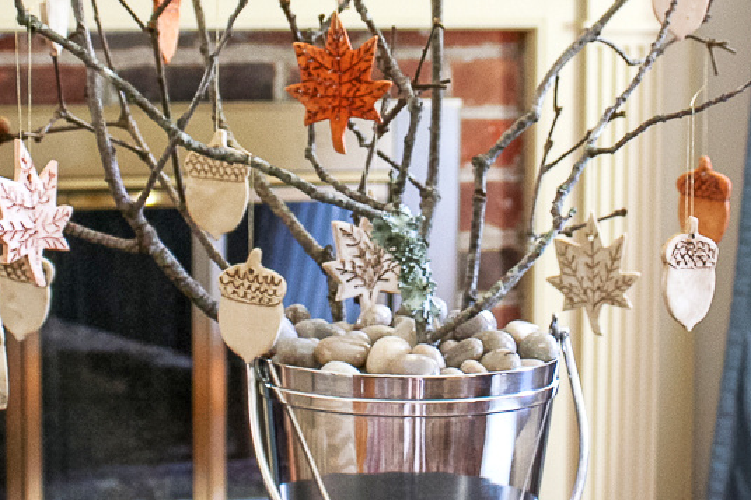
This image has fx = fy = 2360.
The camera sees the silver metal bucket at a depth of 1.4 metres.
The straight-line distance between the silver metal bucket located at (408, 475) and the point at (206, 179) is 0.2 metres.
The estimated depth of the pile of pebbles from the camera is 1.4 metres.
